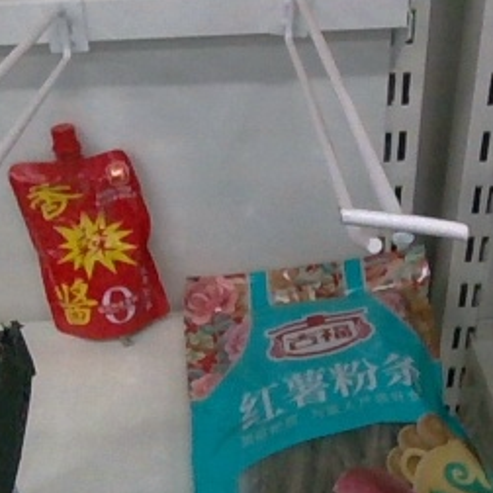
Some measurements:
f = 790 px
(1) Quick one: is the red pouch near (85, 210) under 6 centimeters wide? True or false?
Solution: false
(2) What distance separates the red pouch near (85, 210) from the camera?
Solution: about 0.596 meters
